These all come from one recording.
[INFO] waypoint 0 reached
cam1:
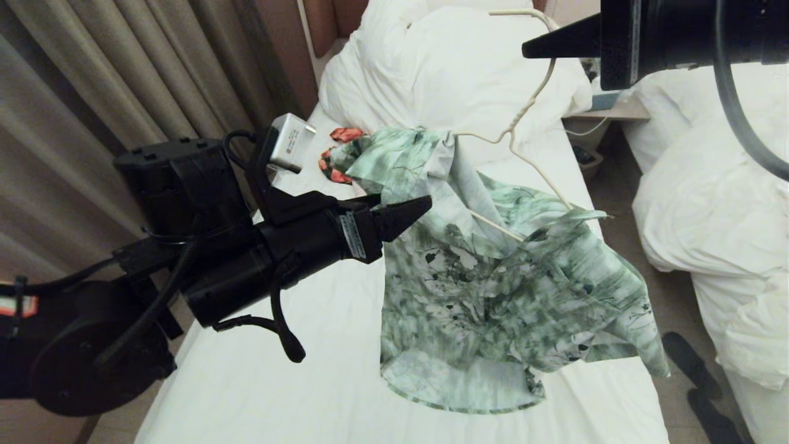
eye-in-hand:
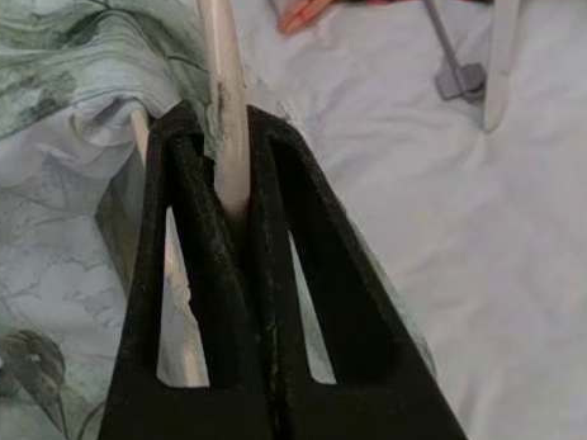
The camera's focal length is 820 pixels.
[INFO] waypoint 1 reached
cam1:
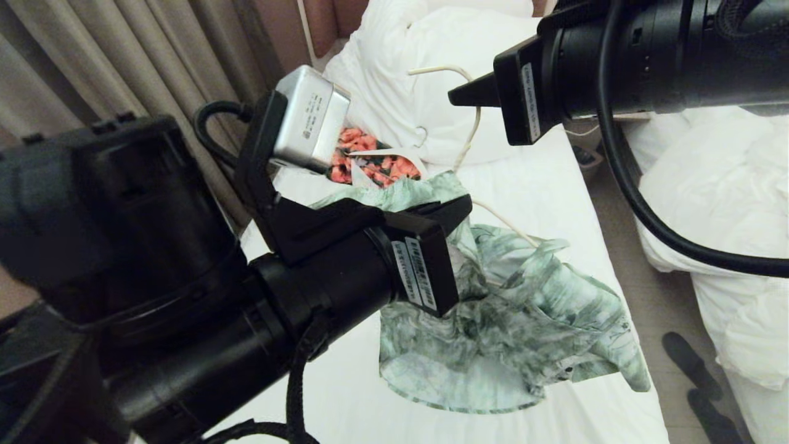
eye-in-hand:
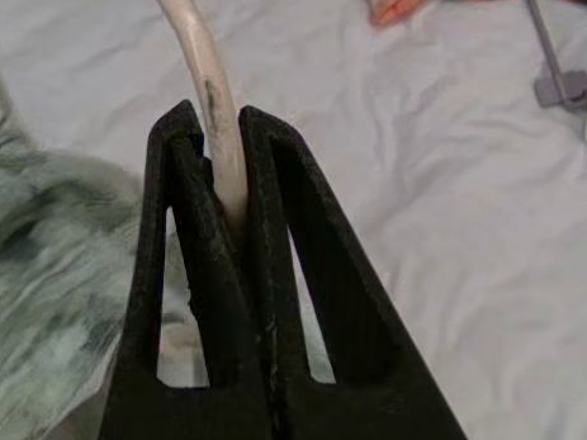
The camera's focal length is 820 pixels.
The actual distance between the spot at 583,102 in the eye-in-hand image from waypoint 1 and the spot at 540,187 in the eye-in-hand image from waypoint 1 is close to 0.107 m.
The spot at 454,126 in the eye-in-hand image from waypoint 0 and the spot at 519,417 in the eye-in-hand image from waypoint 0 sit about 0.293 m from each other.
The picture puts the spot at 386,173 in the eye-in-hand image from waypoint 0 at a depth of 0.844 m.
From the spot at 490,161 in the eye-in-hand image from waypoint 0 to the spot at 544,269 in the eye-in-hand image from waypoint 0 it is 0.119 m.
